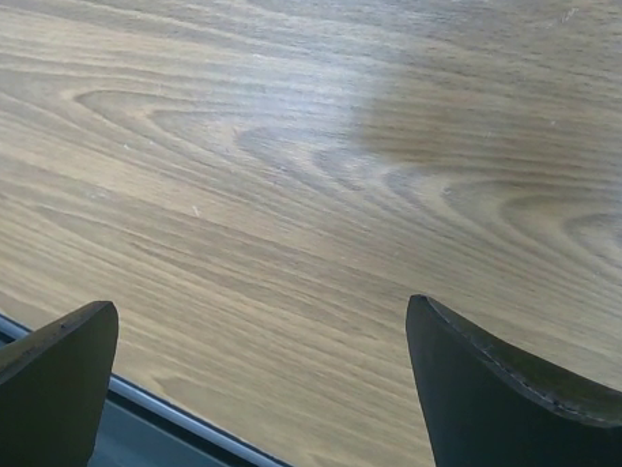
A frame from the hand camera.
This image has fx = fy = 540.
Prompt: Estimate how far from the lens the spot at pixel [74, 330] is.
A) 22.8 centimetres
B) 11.5 centimetres
Response: B

Prompt: Could you figure out which of the spot at pixel [361, 466] and the spot at pixel [408, 364] is farther away?
A) the spot at pixel [361, 466]
B) the spot at pixel [408, 364]
Response: A

Prompt: depth of the black rail at [249, 454]
A) 31.4 centimetres
B) 21.3 centimetres
Response: A

Prompt: Next, the distance between the spot at pixel [74, 330] and the black rail at [249, 454].
A) 6.1 centimetres
B) 22.8 centimetres
C) 11.8 centimetres
Response: B

